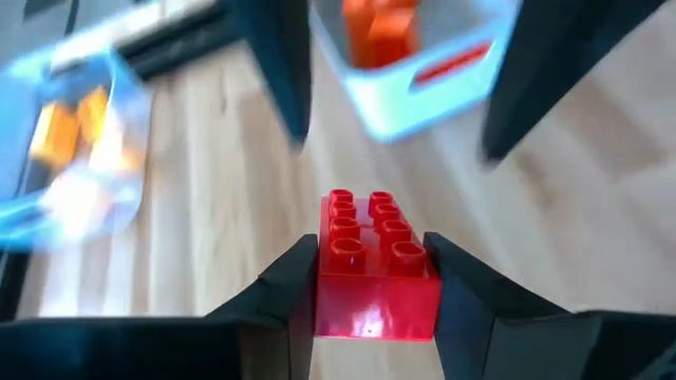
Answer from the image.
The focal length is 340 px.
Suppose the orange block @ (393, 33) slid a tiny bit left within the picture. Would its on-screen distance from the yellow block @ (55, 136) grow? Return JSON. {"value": "no"}
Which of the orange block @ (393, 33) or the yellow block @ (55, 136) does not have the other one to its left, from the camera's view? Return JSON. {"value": "the yellow block"}
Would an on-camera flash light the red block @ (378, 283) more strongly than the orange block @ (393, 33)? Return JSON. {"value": "yes"}
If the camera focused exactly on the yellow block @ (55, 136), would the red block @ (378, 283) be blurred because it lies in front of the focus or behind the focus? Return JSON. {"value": "in front of the focus"}
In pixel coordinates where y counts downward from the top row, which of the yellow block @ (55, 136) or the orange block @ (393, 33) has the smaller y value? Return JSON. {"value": "the orange block"}
